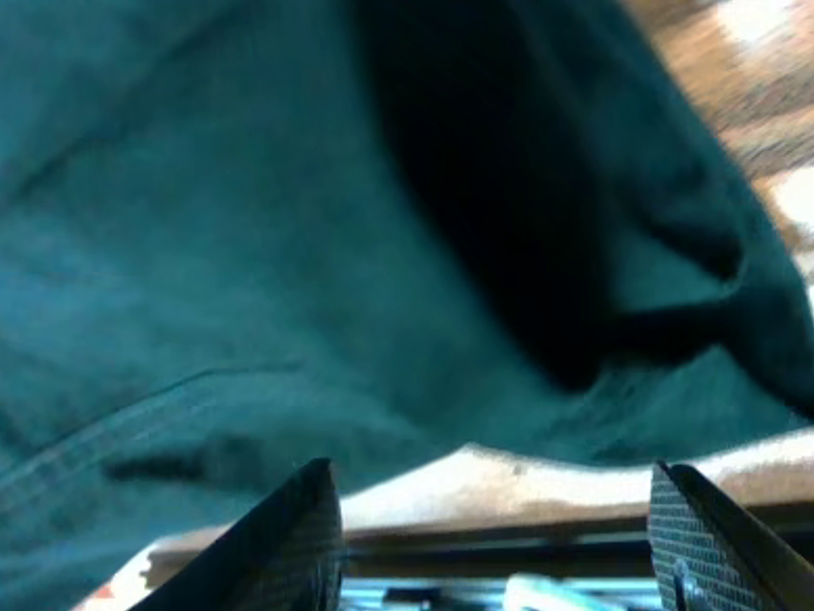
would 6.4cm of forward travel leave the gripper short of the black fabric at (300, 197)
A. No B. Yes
A
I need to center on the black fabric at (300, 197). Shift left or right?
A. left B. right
A
